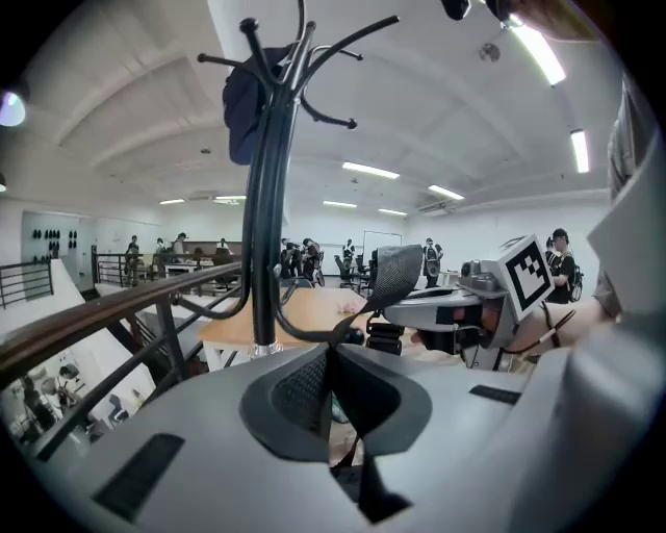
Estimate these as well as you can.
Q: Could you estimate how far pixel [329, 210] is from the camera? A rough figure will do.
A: 5.6 m.
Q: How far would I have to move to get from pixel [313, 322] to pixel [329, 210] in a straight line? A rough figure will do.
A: 5.3 m.
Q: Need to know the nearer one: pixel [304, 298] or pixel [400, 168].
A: Pixel [304, 298].
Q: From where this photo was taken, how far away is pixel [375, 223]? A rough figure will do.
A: 5.8 m.
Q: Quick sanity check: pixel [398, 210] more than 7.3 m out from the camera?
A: No.
